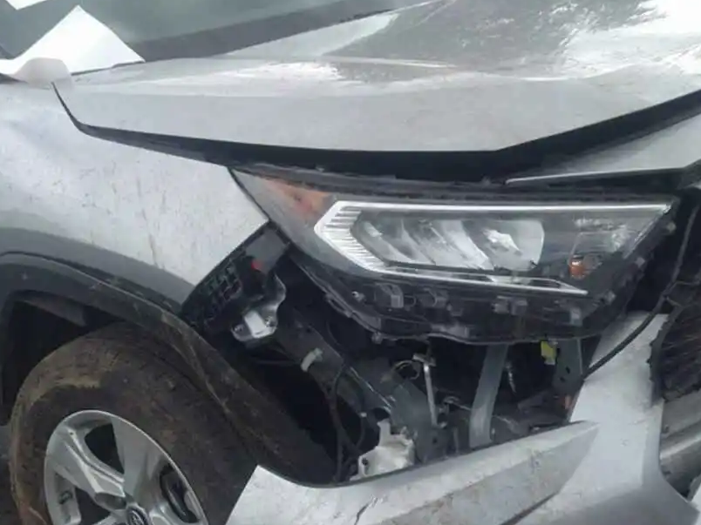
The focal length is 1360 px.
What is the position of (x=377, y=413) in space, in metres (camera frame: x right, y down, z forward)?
(0.05, 0.26, 2.32)

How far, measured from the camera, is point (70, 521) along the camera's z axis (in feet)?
10.0

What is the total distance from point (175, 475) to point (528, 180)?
3.34 feet

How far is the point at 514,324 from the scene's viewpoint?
2.16 metres

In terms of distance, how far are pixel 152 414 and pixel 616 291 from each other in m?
0.97

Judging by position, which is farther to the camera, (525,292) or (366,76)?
(366,76)

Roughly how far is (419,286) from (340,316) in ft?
0.79

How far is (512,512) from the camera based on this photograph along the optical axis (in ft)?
6.97

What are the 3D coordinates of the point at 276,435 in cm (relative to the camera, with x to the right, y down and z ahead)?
(-13, 31, 244)

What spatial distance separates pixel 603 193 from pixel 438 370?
0.40 m

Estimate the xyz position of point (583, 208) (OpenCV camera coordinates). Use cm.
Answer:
(37, -9, 221)

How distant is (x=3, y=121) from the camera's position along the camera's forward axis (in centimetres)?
296

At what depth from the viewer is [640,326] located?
2240mm

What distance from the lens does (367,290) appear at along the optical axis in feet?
7.23

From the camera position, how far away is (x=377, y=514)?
7.12 feet

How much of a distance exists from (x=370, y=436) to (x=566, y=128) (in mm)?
623

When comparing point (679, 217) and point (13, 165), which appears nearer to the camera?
point (679, 217)

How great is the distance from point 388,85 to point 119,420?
0.87m

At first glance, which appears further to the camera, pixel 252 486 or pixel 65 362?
pixel 65 362

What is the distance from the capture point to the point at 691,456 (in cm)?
227

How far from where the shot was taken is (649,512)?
7.08 feet
